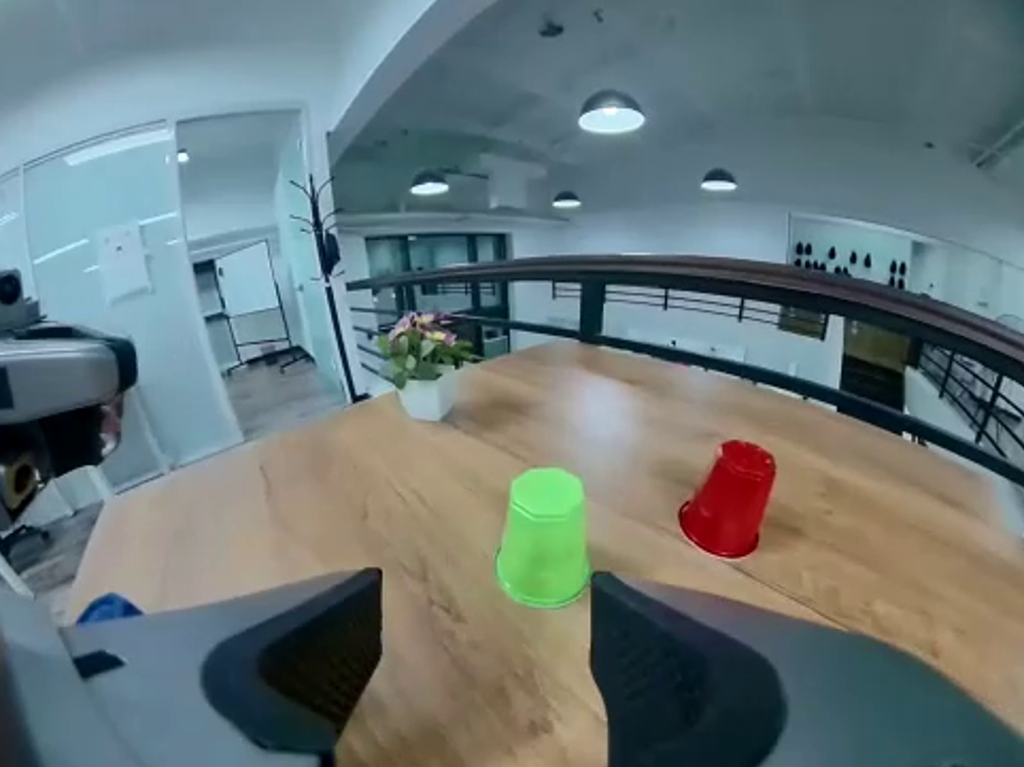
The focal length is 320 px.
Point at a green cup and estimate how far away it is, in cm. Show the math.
Pixel: (544, 538)
Edges: (502, 538), (585, 538)
Size in pixels = 585 − 502 = 83 px
Real size ≈ 5.3 cm
Distance = focal length × real size ÷ size in pixels = 320 × 5.3 ÷ 83 = 20.4 cm
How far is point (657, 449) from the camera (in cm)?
35.5
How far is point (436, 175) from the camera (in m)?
3.67
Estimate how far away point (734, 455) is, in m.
0.21
